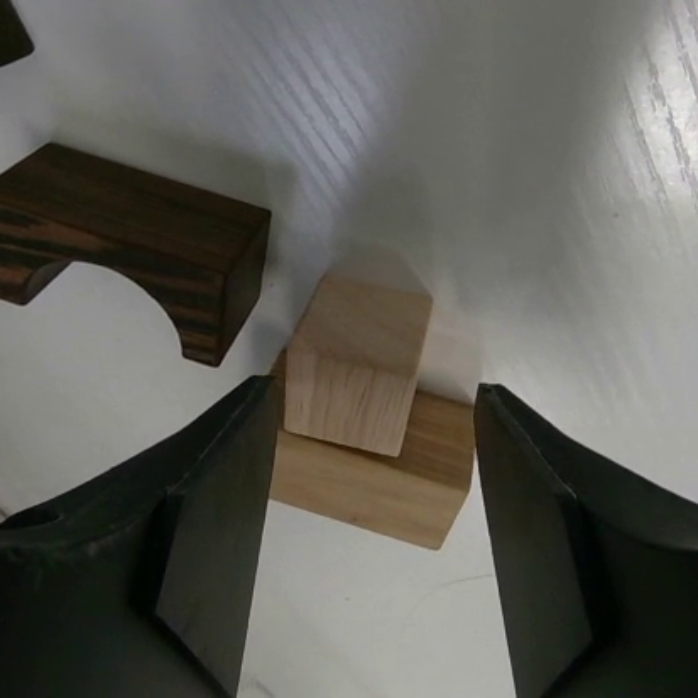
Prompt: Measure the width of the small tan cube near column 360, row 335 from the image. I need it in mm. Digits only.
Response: 30

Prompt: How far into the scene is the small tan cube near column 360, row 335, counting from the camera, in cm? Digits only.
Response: 15.4

